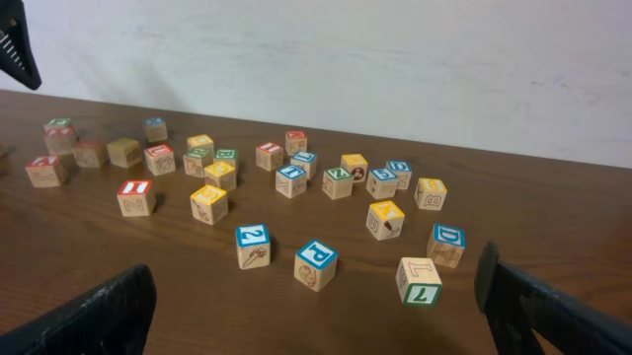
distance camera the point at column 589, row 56 19.6 in
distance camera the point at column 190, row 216 14.8 in
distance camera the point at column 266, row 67 22.9 in
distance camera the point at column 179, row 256 12.7 in
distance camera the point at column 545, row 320 2.7 in
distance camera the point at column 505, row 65 20.5 in
